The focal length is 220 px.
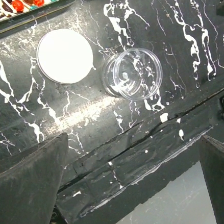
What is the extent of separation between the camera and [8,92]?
0.335 metres

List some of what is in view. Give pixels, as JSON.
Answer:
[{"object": "small clear jar", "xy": [131, 73]}]

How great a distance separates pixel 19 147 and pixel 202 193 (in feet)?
1.351

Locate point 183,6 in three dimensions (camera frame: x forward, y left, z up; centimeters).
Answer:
(42.9, -14.4, 21.3)

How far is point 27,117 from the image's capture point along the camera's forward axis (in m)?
0.348

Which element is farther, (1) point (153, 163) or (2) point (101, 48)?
(1) point (153, 163)

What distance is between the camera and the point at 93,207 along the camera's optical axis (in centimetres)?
40.6

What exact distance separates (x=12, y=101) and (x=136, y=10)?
0.843 ft

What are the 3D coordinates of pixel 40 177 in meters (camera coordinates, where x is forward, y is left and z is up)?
(0.111, 0.034, -0.032)

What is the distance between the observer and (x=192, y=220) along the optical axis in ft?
1.648

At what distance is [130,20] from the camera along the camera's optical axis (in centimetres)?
39.1

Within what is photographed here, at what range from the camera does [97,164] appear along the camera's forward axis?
0.406 meters

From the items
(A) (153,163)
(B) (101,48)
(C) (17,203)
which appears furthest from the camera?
(A) (153,163)

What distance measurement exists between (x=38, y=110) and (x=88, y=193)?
0.567 feet

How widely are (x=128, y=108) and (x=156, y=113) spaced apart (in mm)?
68

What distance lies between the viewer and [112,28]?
14.94 inches

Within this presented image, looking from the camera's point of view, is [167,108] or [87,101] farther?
[167,108]

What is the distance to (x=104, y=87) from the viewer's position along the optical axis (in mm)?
388
